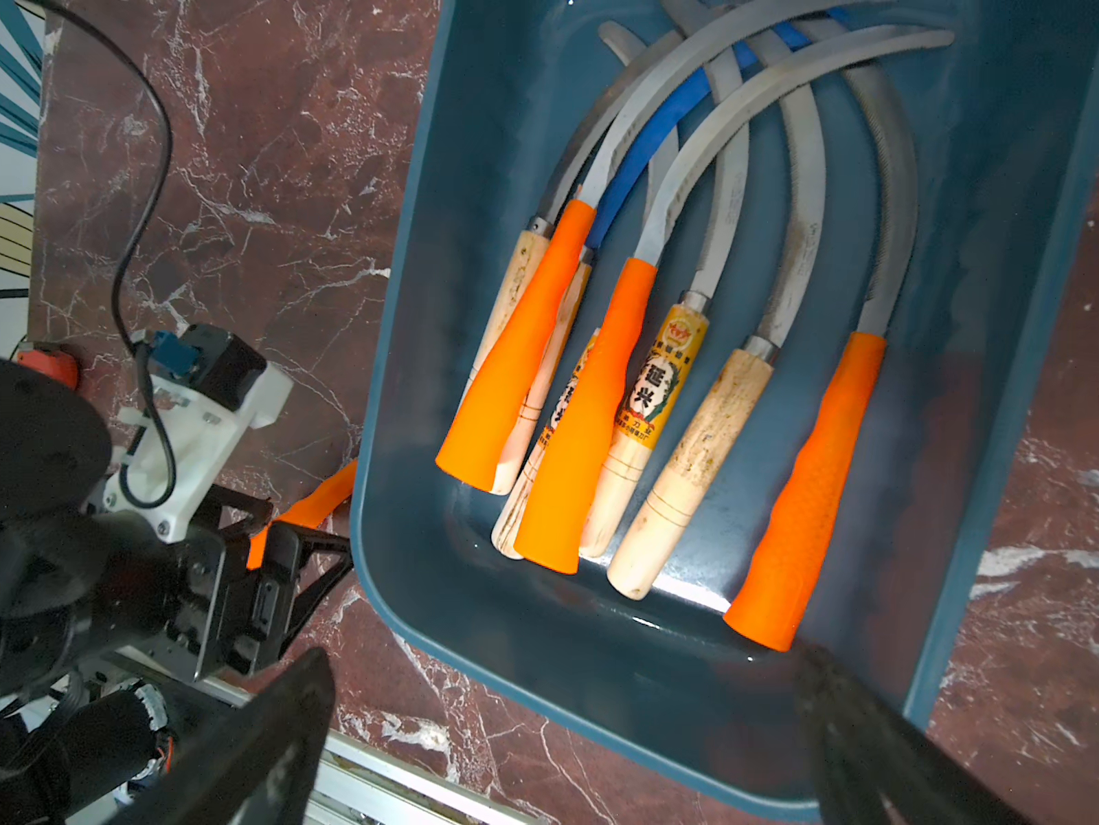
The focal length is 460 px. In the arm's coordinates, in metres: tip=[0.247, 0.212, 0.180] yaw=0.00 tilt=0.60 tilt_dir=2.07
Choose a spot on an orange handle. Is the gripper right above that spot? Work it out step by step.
Orange handle: pixel (766, 611)
Spot straight below the gripper: (652, 531)
Error right in the picture ≈ 0.052 m
Error up in the picture ≈ -0.033 m
Picture right, in the arm's axes = (cos(yaw), sin(yaw)) = (cos(0.00), sin(0.00)) = (1.000, 0.000)
Picture up, in the arm's axes = (-sin(yaw), cos(yaw)) = (0.000, 1.000)
Move = error right × picture right + error up × picture up = 0.052 × (1.000, 0.000) + (-0.033) × (0.000, 1.000) = (0.052, -0.033) m
New position = tip + move = (0.247, 0.212) + (0.052, -0.033) = (0.299, 0.179) m
Length of the move = √(0.052² + (-0.033)²) = 0.062 m
Lined up (within 0.02 m)? 0.062 ≥ 0.02, so no
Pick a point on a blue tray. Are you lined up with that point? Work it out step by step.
Blue tray: pixel (643, 674)
Spot straight below the gripper: (652, 531)
Error right in the picture ≈ -0.005 m
Error up in the picture ≈ -0.064 m
Picture right, in the arm's axes = (cos(yaw), sin(yaw)) = (cos(0.00), sin(0.00)) = (1.000, 0.000)
Picture up, in the arm's axes = (-sin(yaw), cos(yaw)) = (0.000, 1.000)
Move = error right × picture right + error up × picture up = -0.005 × (1.000, 0.000) + (-0.064) × (0.000, 1.000) = (-0.005, -0.064) m
New position = tip + move = (0.247, 0.212) + (-0.005, -0.064) = (0.242, 0.148) m
Length of the move = √((-0.005)² + (-0.064)²) = 0.064 m
Lined up (within 0.02 m)? 0.064 ≥ 0.02, so no
